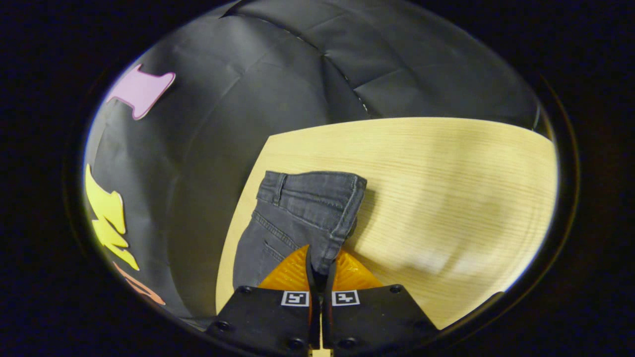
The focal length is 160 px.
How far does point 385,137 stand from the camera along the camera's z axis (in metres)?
0.161

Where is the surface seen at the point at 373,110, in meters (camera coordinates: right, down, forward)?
(0.254, -0.373, 0.633)

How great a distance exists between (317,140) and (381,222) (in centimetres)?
18.6

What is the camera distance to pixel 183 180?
305 mm

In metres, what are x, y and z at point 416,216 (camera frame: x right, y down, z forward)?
(0.079, 0.031, 0.108)

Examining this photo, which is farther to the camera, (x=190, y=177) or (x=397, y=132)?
(x=190, y=177)

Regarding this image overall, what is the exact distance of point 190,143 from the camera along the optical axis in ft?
0.994

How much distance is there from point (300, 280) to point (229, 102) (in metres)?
0.490

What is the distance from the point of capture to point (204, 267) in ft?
1.216

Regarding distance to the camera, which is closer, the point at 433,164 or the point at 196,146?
the point at 433,164

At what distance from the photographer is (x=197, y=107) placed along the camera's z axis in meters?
0.288

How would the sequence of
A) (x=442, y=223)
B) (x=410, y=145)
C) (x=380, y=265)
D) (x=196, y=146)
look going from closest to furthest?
1. (x=442, y=223)
2. (x=380, y=265)
3. (x=410, y=145)
4. (x=196, y=146)

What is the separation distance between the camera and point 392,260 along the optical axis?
107 millimetres

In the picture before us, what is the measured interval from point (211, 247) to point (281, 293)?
0.497 m

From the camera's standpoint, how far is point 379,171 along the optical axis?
15.1 cm

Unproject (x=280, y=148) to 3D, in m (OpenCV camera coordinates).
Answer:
(-0.089, -0.091, 0.359)

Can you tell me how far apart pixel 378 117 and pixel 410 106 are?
0.170 meters

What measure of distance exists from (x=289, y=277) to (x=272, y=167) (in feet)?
0.962

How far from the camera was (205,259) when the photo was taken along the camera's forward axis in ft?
1.230

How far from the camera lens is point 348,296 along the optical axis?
0.199ft

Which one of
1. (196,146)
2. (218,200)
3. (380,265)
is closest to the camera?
(380,265)

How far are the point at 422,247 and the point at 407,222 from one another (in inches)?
1.09

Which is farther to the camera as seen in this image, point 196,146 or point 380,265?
point 196,146
